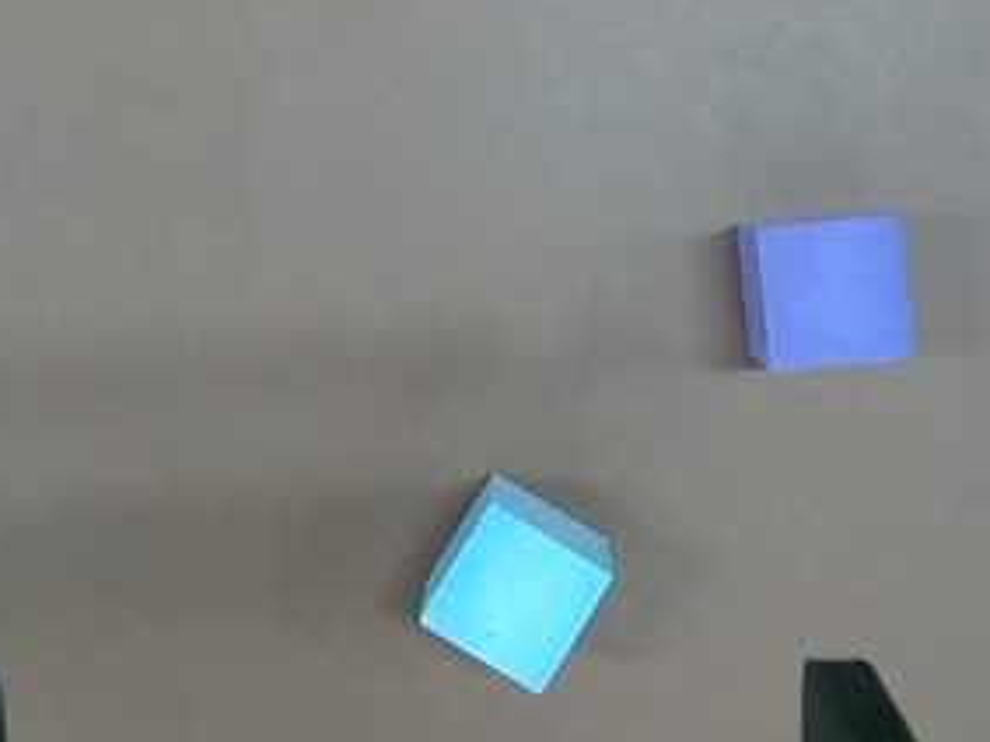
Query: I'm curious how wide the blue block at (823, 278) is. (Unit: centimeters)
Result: It measures about 6.5 centimeters.
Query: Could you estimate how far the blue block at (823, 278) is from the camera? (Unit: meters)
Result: Depth: 0.552 meters.
